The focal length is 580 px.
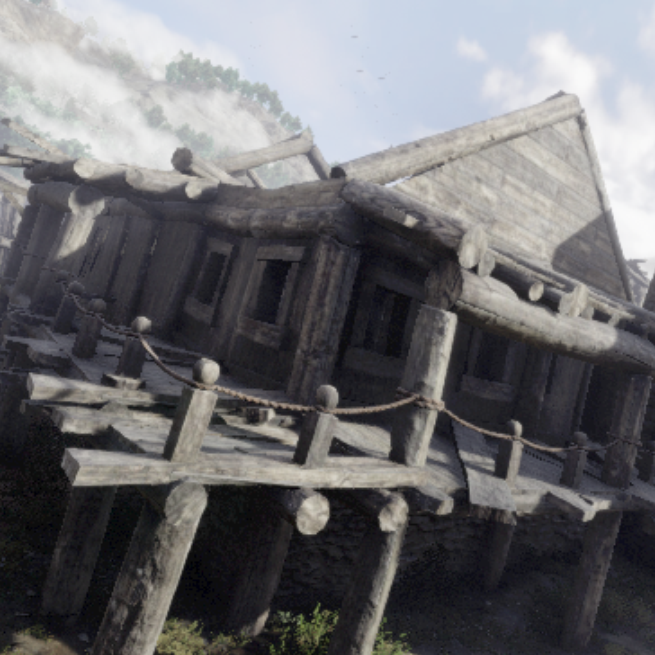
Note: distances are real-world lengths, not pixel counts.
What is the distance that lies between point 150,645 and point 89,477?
153 cm

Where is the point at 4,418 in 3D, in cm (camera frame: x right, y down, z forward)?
(-532, 154, 1003)

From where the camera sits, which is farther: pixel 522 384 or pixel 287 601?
pixel 522 384

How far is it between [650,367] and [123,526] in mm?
8538

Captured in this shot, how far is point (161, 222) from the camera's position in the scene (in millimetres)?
13246

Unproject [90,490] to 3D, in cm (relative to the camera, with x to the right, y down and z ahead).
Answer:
(-247, 173, 623)

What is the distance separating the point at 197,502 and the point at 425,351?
9.10 feet

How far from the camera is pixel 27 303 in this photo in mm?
11109

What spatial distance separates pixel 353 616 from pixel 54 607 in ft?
10.4

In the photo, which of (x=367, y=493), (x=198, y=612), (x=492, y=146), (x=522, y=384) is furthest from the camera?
(x=522, y=384)

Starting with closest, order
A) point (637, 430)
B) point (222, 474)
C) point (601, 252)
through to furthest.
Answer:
point (222, 474), point (637, 430), point (601, 252)

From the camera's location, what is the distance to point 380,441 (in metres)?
7.13

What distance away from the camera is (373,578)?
558 centimetres

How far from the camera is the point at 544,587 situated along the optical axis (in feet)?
33.7

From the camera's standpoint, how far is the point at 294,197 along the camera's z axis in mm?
8808

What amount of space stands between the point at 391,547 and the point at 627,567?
986 centimetres

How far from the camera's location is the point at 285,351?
7979 millimetres

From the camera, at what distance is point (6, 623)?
5.95 m

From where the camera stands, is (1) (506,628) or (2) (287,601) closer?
(2) (287,601)

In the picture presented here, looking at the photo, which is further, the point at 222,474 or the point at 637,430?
the point at 637,430

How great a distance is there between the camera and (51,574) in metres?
6.23

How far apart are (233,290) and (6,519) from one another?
4.55 metres

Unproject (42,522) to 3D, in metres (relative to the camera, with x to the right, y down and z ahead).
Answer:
(-3.84, 2.67, 8.05)
